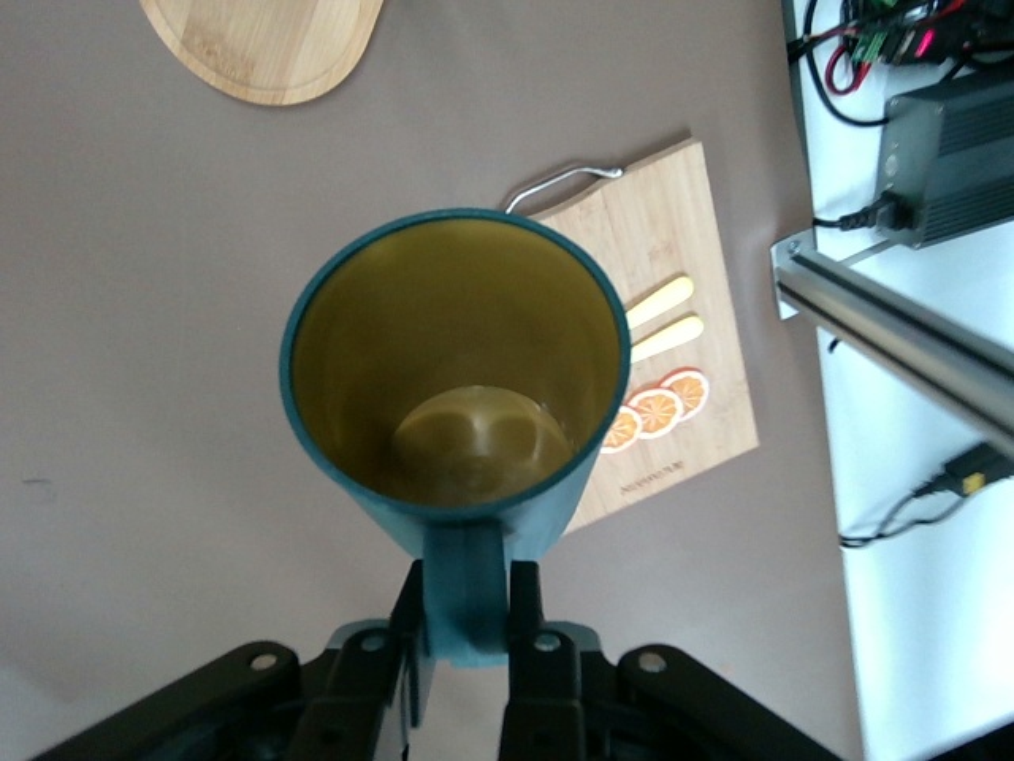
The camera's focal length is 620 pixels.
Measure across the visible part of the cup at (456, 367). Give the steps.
Real span: about 10.2 cm
Opposite edges: (391, 222), (543, 556)
Span in pixels = sqrt((543 - 391)^2 + (556 - 222)^2) = 367 px
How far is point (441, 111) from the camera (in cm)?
42.7
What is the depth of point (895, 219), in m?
0.53
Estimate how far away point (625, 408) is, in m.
0.57
